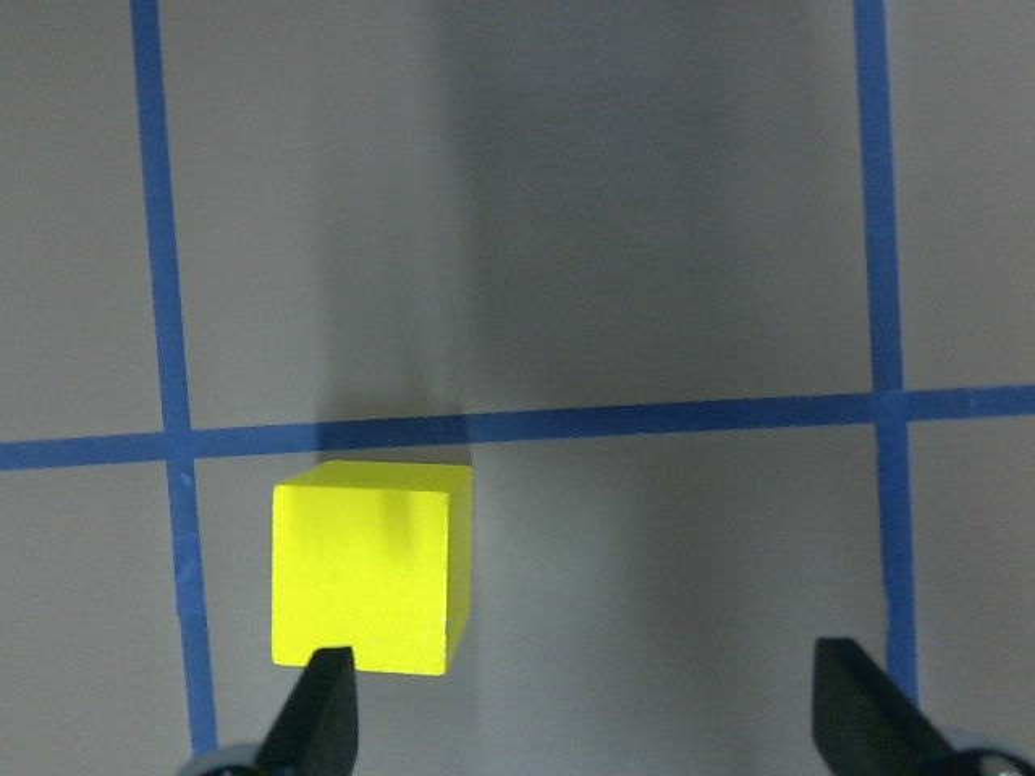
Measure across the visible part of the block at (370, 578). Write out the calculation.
True size ~ 6.3 cm
Opposite edges: (368, 670), (373, 463)
Apparent size = sqrt((373 - 368)**2 + (670 - 463)**2) = 207 px
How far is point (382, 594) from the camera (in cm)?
20.5
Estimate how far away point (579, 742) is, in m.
0.25
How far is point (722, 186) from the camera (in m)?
0.24
